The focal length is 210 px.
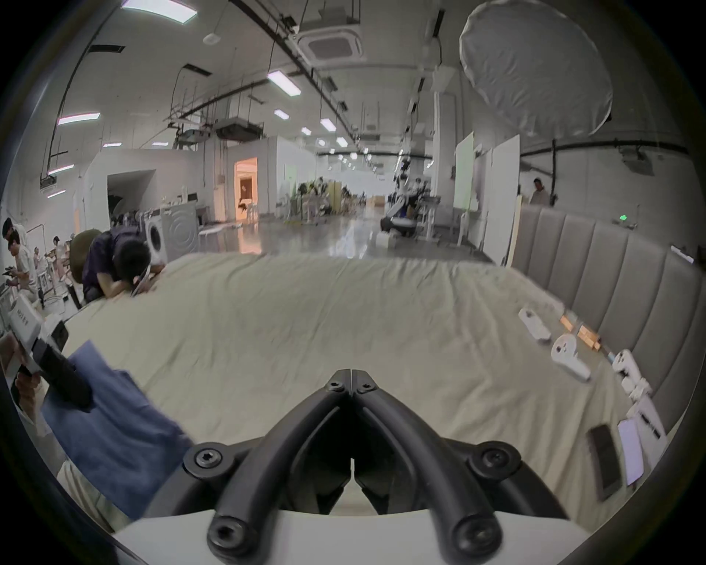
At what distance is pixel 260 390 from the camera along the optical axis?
28.8cm

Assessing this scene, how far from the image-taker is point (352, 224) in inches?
211.96

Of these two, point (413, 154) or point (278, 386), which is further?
point (413, 154)

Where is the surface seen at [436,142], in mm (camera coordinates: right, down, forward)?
(2336, -3934, 4701)

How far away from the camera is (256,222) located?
19.850 feet

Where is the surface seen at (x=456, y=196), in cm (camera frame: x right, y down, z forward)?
(213.1, -178.7, 376.1)

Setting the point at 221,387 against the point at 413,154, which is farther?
the point at 413,154

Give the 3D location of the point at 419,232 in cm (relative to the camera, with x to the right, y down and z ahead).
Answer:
(144.9, -109.5, 433.0)

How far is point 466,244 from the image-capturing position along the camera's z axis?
3.661 meters

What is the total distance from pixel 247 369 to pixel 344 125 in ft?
26.496

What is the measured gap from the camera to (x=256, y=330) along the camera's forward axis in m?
0.435

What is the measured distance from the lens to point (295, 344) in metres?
0.405

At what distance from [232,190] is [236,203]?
1.712 feet

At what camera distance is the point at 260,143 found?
5714mm

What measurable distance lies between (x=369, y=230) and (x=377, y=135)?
4.364 m

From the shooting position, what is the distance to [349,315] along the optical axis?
515mm

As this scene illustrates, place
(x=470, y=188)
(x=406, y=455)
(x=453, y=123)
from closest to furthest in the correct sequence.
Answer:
(x=406, y=455) < (x=470, y=188) < (x=453, y=123)

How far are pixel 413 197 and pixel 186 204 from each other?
3849mm

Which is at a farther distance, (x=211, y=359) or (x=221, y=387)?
(x=211, y=359)

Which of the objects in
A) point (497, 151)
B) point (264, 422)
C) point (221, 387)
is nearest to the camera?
point (264, 422)

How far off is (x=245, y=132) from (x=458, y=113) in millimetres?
6547

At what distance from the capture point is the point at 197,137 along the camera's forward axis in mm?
4582

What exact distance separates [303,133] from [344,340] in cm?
829.3
